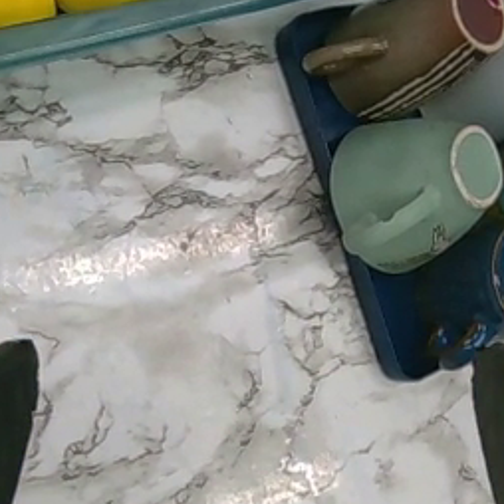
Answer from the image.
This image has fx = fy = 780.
Prompt: gripper aperture needed for the mug seen at (413, 183)?
a) 0.09 m
b) 0.12 m
c) 0.18 m
d) 0.27 m
Response: a

Prompt: Estimate the distance from the camera to the mug seen at (413, 183).
a) 0.39 m
b) 0.23 m
c) 0.13 m
Response: a

